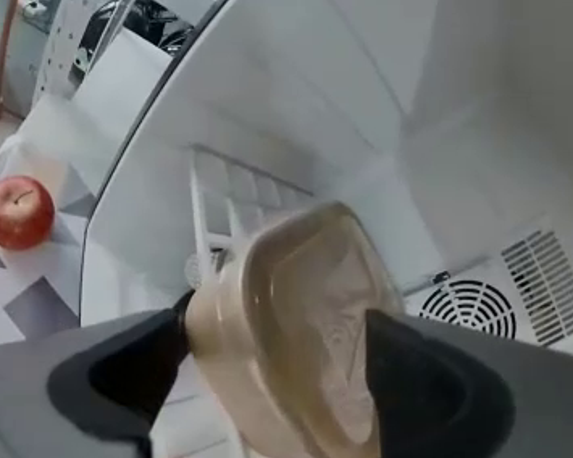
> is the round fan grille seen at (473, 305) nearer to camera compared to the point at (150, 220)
yes
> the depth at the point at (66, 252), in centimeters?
23
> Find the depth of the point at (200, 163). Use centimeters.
16
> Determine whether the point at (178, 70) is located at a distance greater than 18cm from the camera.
no
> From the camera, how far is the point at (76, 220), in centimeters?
25
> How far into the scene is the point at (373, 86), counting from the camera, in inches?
6
